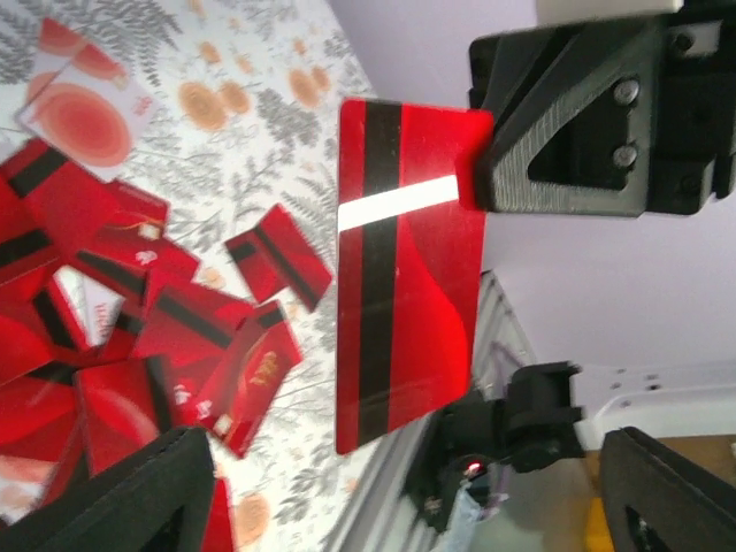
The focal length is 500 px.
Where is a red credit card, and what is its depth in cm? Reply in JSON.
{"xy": [412, 221], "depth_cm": 12.5}
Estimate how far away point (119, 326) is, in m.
0.28
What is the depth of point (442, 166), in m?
0.13
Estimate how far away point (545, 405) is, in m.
0.45
